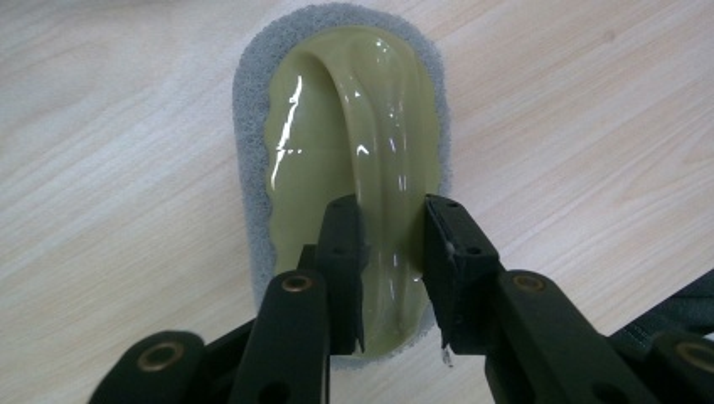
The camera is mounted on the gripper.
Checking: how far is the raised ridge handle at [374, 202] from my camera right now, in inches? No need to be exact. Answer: 4
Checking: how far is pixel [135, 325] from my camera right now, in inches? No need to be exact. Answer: 6
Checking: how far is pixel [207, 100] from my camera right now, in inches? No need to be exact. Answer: 6
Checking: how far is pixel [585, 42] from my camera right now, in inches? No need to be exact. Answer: 7
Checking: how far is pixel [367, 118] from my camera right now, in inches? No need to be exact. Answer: 4
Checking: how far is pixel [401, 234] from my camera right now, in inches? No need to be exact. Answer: 4
